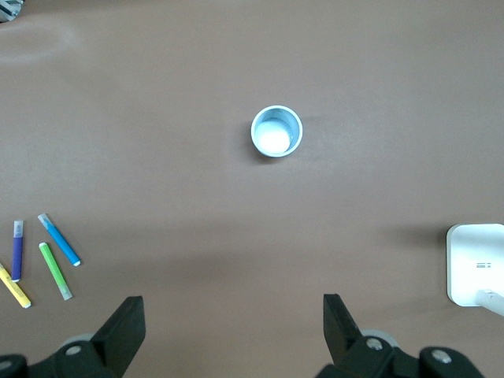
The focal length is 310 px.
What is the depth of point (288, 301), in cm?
64.2
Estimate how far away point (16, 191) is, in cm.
64.8
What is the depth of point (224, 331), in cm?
65.0
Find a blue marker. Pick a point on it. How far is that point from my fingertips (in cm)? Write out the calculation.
Where the fingertips would meet: at (233, 301), depth ≈ 16.4 cm
Blue marker: at (51, 228), depth ≈ 64.0 cm
Ahead = object depth − fingertip depth = 64.0 − 16.4 = 47.6 cm
Right of the fingertips ≈ -41.8 cm
Down from the fingertips ≈ 2.2 cm
Straight-line distance = √(ahead² + right² + down²) = √(47.6² + (-41.8)² + 2.2²) = 63.4 cm
